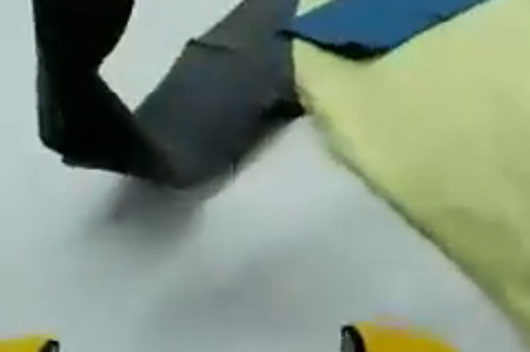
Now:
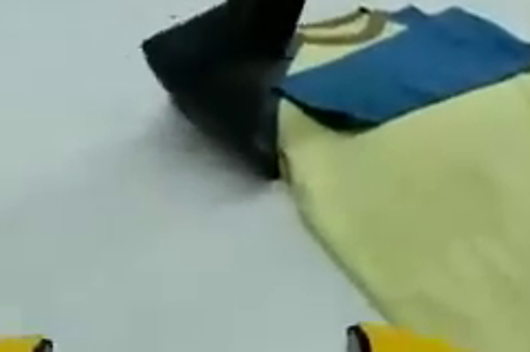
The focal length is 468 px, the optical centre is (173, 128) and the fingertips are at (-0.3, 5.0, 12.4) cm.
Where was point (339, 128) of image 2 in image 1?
[355, 58]
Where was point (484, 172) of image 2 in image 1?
[502, 82]
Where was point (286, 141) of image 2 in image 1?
[304, 78]
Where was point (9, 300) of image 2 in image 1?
[49, 295]
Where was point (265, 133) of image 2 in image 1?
[280, 75]
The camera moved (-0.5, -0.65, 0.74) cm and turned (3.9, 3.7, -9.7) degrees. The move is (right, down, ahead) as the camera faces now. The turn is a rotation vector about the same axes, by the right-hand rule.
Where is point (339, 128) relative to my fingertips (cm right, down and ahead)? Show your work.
Match in image 1: (355, 58)
Lens distortion: too large to triangulate
Estimated depth ≈ 31.3 cm
Right of the camera ≈ 11.6 cm
Down from the camera ≈ 0.0 cm
Offset = (right, down, depth) - fingertips = (11.6, 0.0, 31.3) - (-0.3, 5.0, 12.4) = (11.9, -5.0, 18.9) cm
Would the fingertips close on that exact spot? no
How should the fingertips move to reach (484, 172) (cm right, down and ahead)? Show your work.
Match in image 1: (502, 82)
Lens distortion: too large to triangulate
Estimated depth ≈ 25.7 cm
Right of the camera ≈ 20.5 cm
Down from the camera ≈ 2.9 cm
Offset = (right, down, depth) - fingertips = (20.5, 2.9, 25.7) - (-0.3, 5.0, 12.4) = (20.8, -2.1, 13.3) cm
Would the fingertips close on that exact spot? no
